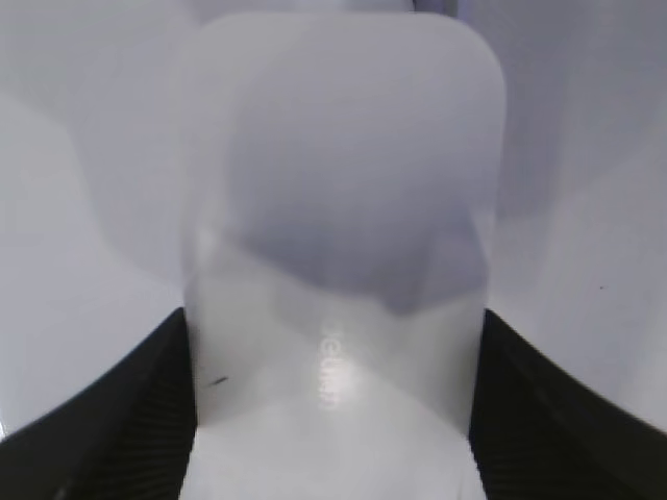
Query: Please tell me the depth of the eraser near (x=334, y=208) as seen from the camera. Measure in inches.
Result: 3.9 inches
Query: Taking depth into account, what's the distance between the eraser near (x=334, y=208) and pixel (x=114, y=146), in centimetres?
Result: 10.5 centimetres
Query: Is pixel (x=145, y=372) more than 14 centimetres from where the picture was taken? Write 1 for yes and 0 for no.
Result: 0
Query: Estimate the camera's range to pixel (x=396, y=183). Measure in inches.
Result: 3.8 inches
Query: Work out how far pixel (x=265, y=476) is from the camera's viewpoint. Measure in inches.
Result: 4.8 inches
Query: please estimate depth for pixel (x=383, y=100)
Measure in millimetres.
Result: 94 millimetres
